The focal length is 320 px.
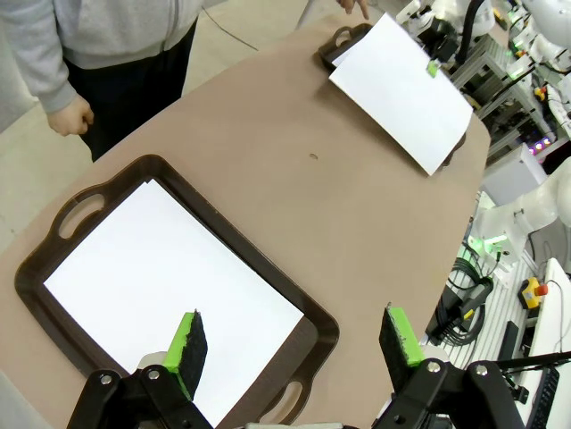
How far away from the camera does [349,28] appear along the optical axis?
71.6 cm

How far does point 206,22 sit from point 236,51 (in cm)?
34.4

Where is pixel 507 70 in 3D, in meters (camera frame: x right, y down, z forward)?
(1.478, -0.980, 1.617)

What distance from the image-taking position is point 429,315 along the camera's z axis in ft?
1.753

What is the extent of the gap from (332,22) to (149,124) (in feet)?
1.906

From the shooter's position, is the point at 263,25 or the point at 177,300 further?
the point at 263,25

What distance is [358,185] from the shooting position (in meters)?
0.576

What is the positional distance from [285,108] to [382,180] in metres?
0.231

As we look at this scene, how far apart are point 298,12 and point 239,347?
253.3 cm

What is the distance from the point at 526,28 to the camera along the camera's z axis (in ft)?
5.913

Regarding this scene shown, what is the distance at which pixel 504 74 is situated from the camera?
1.587 meters

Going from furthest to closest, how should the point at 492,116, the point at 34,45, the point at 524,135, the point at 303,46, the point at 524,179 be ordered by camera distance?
the point at 492,116, the point at 524,135, the point at 524,179, the point at 303,46, the point at 34,45

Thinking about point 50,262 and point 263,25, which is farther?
point 263,25

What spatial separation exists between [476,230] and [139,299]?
88.5 cm

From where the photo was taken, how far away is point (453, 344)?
691mm

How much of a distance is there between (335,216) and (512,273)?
0.771 m

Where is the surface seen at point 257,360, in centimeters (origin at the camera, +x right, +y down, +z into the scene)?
(-3.7, 19.3, 40.7)

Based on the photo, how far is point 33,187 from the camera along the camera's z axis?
1201 mm

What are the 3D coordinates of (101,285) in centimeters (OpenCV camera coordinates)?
(-24.1, 8.9, 36.9)

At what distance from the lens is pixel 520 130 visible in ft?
6.232

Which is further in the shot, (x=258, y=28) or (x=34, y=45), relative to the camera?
(x=258, y=28)

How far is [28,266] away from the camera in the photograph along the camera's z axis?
1.084 feet

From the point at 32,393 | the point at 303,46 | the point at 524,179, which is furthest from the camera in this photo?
the point at 524,179
